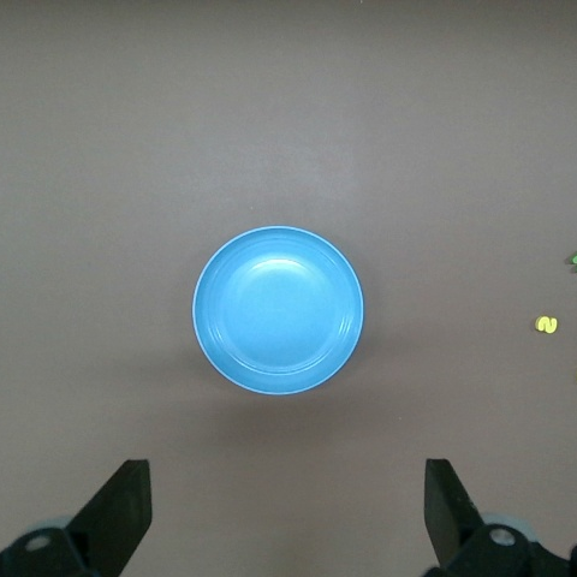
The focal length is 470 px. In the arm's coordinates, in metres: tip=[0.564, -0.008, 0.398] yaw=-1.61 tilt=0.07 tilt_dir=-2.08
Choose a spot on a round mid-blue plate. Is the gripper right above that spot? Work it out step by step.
Round mid-blue plate: pixel (279, 297)
Going straight down, the gripper lands at: (289, 306)
Offset right in the picture ≈ -0.011 m
Offset up in the picture ≈ 0.011 m
Picture right, in the arm's axes = (cos(yaw), sin(yaw)) = (cos(-1.61), sin(-1.61)) = (-0.039, -0.999)
Picture up, in the arm's axes = (-sin(yaw), cos(yaw)) = (0.999, -0.039)
Move = offset right × picture right + offset up × picture up = -0.011 × (-0.039, -0.999) + 0.011 × (0.999, -0.039) = (0.011, 0.011) m
Goal = tip + move = (0.564, -0.008) + (0.011, 0.011) = (0.575, 0.003) m
Distance to move = √(0.011² + 0.011²) = 0.016 m
Lined up (within 0.02 m)? 0.016 < 0.02, so yes
